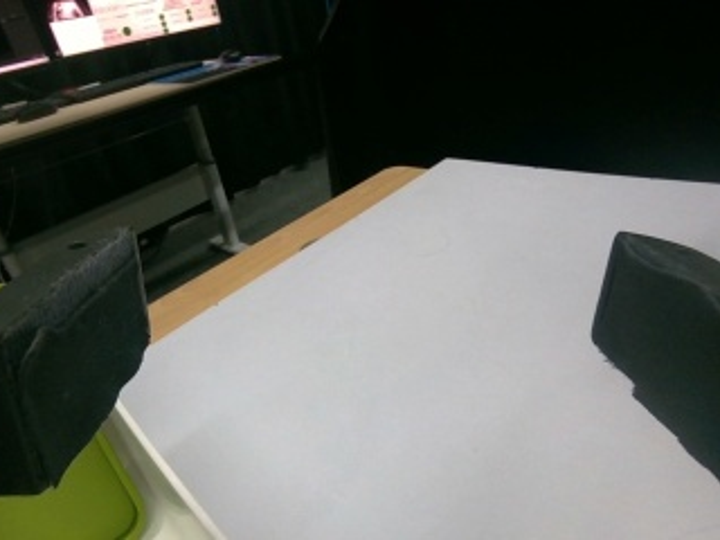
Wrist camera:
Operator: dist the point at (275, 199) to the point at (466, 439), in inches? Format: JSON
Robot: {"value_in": 88.2}
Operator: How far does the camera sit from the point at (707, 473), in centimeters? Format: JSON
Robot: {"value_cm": 25.1}
